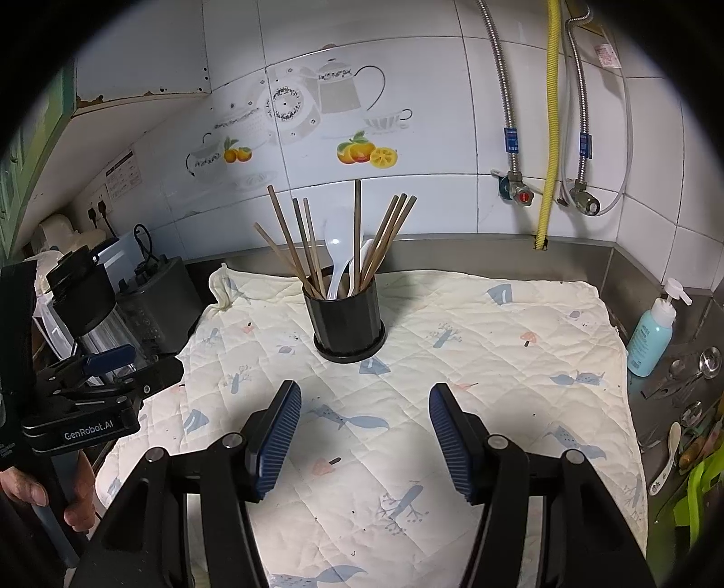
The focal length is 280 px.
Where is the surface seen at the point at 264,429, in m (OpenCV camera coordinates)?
(-0.034, 0.040, 0.085)

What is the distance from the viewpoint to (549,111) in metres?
0.262

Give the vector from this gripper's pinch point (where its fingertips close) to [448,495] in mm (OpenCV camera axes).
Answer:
(85, 149, 97)

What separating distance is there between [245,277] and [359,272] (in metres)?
0.304

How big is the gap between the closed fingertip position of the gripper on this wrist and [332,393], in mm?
249

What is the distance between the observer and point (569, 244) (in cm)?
40.0

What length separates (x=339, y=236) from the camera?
411 mm

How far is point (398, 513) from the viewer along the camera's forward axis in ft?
0.725

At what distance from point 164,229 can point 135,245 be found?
3.69 inches

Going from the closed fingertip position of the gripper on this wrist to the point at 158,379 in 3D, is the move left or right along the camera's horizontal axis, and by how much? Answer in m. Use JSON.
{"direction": "left", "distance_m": 0.136}

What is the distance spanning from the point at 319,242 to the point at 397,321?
20.8 cm

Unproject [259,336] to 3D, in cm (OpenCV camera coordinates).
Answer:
(-19.1, 4.4, 48.3)

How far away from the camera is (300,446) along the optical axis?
300 millimetres

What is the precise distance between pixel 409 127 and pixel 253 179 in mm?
299

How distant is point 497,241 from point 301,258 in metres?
0.362

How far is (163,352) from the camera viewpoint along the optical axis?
47.4cm

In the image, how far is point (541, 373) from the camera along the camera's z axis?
32.3 centimetres

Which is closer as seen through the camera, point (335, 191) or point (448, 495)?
point (448, 495)

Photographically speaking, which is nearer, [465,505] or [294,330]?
[465,505]

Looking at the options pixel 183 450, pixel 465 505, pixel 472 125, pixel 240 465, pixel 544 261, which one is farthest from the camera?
pixel 544 261

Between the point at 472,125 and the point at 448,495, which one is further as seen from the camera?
the point at 472,125

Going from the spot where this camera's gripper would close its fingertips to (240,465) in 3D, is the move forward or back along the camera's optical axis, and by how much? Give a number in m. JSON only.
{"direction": "back", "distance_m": 0.058}

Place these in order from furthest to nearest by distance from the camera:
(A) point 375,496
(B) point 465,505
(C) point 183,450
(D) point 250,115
(D) point 250,115 → (C) point 183,450 → (A) point 375,496 → (B) point 465,505

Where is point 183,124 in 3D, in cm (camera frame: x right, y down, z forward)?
(-37.0, -38.8, 38.3)

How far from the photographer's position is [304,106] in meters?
0.363

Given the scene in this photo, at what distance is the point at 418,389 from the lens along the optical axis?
347 mm

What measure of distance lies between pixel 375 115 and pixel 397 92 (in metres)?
0.055
